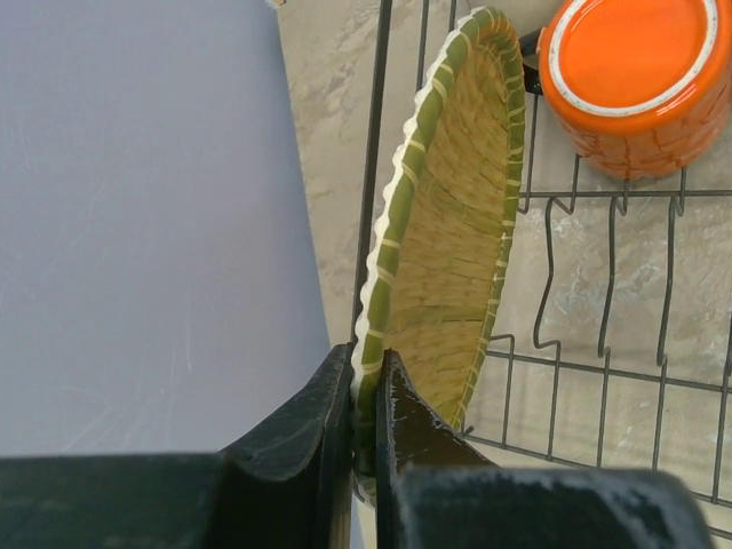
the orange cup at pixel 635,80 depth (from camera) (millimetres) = 214
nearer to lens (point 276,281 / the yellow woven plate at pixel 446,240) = yellow woven plate at pixel 446,240
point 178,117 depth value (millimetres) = 387
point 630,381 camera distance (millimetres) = 303
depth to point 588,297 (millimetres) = 320
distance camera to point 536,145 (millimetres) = 343
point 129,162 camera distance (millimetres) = 346
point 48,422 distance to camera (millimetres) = 274
